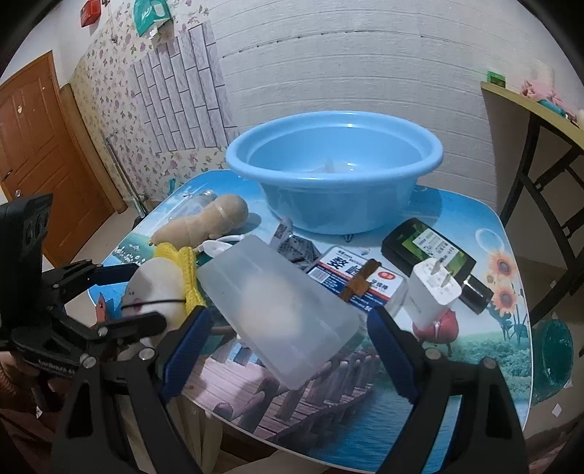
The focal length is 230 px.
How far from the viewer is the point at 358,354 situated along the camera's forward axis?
14.9 cm

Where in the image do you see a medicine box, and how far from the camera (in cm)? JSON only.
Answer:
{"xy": [337, 260], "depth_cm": 18.4}

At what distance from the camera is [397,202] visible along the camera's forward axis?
0.668 ft

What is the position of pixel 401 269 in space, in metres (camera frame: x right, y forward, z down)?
(0.106, 0.193, 0.022)

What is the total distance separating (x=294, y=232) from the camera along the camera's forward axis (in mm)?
257

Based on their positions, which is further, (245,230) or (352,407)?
(245,230)

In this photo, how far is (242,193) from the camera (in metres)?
0.348

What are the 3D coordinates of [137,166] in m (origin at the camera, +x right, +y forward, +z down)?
(-1.066, 1.234, -0.562)

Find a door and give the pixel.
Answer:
(33, 146)

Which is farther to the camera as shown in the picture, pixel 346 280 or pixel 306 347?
pixel 346 280

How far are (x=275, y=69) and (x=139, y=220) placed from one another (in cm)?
128.9

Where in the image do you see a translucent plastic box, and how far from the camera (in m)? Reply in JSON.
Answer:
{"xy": [281, 306], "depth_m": 0.133}

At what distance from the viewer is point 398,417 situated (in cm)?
10.6

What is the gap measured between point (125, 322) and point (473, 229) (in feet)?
1.200

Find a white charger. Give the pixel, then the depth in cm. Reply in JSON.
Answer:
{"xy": [434, 292], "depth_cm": 12.7}

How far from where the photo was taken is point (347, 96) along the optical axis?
0.573 m

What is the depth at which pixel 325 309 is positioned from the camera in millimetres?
129

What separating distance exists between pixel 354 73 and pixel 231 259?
676mm

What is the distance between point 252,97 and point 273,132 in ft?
1.765

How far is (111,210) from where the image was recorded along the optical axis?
171.2cm

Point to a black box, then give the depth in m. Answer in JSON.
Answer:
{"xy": [427, 248], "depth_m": 0.182}
